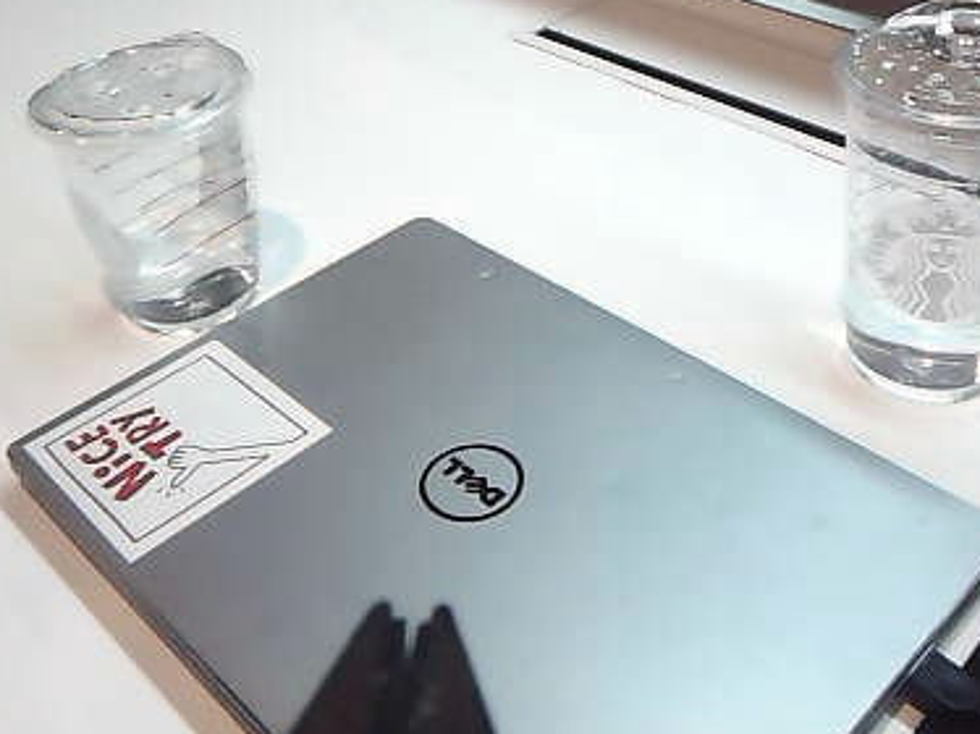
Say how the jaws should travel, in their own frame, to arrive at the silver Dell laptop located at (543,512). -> Right: 0.4 in; down: 9.8 in; forward: 9.9 in
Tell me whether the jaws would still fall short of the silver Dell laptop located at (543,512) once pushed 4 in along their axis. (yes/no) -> Yes
